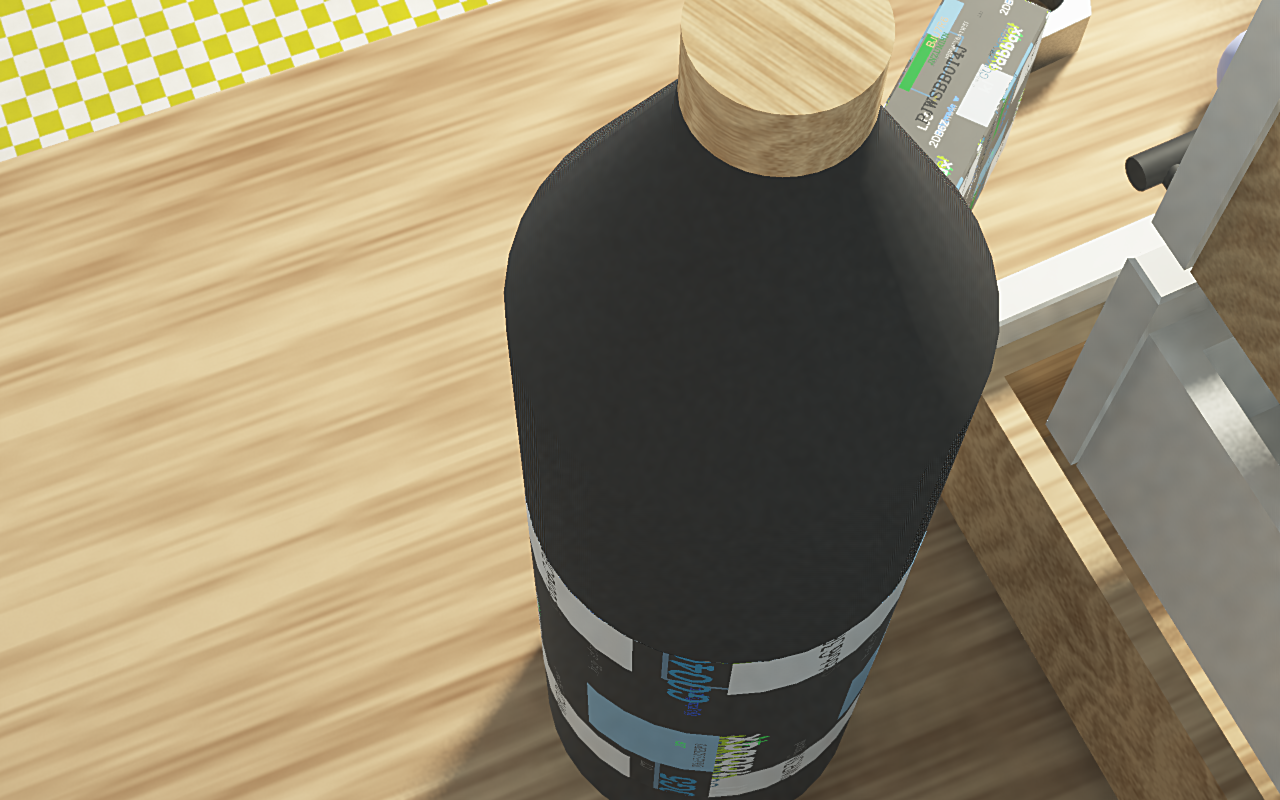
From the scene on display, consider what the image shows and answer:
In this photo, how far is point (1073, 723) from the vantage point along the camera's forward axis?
541mm

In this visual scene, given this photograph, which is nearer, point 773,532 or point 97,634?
point 773,532

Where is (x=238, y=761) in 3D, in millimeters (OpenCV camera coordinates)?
(-113, 102, 534)

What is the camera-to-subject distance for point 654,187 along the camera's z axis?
0.290 meters

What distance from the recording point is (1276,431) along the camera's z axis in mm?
457

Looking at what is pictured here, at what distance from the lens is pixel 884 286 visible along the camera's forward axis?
296 mm

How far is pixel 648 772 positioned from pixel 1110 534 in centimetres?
16.2

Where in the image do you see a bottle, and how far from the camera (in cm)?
(738, 399), 30.1 cm

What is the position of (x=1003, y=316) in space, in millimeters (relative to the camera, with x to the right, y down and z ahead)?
(94, -22, 488)

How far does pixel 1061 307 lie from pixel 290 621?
0.237m

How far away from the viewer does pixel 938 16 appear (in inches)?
21.86

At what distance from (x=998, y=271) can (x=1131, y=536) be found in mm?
177

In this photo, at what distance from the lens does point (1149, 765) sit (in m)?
0.489

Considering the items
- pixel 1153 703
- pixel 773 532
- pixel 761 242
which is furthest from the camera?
pixel 1153 703

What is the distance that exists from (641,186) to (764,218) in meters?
0.023

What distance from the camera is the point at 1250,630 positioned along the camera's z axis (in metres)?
0.404

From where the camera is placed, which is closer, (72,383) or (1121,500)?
(1121,500)

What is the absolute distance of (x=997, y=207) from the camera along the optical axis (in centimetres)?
61.4
